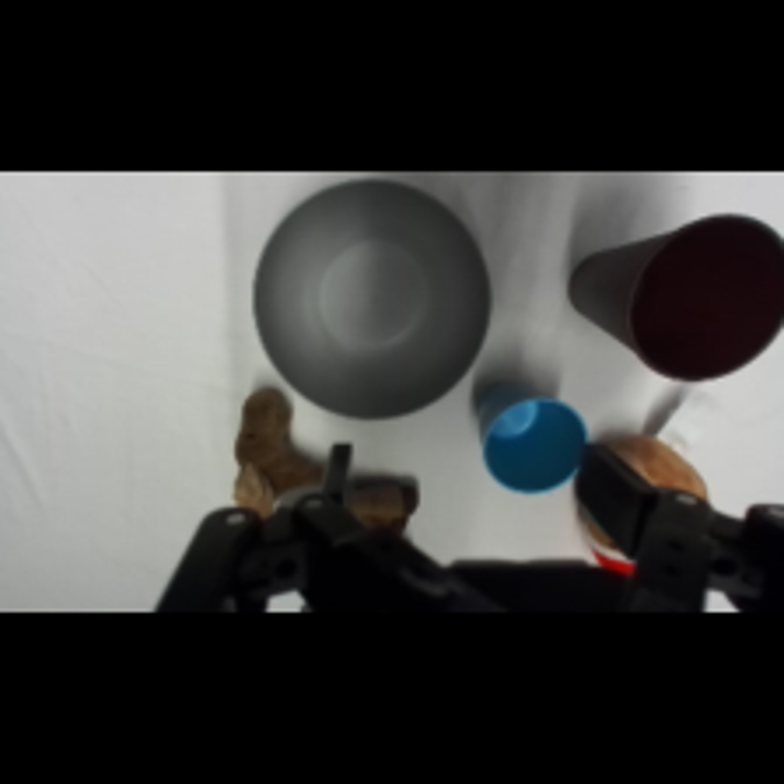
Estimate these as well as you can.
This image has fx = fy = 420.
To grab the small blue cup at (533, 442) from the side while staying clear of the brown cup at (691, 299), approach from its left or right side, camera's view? left
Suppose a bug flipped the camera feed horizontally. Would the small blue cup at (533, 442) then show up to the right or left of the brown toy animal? left
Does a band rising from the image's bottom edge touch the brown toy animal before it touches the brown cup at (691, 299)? yes
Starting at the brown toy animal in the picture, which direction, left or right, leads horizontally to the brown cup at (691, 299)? right
